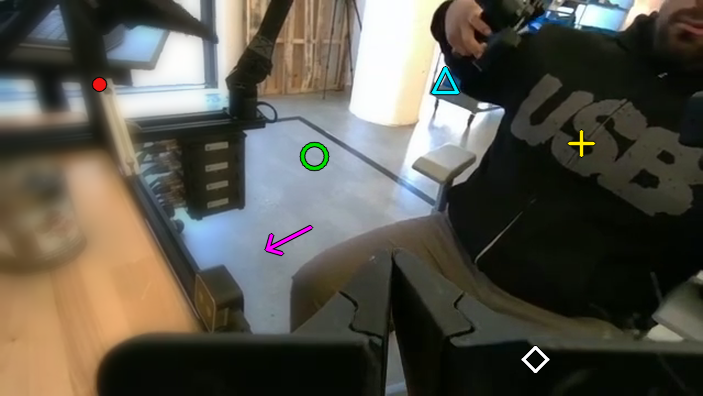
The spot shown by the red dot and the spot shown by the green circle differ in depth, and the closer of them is the spot shown by the red dot.
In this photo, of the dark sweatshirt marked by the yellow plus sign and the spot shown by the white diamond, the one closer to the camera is the spot shown by the white diamond.
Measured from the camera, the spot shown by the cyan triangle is 349.1 cm away.
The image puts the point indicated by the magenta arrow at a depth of 164.5 cm.
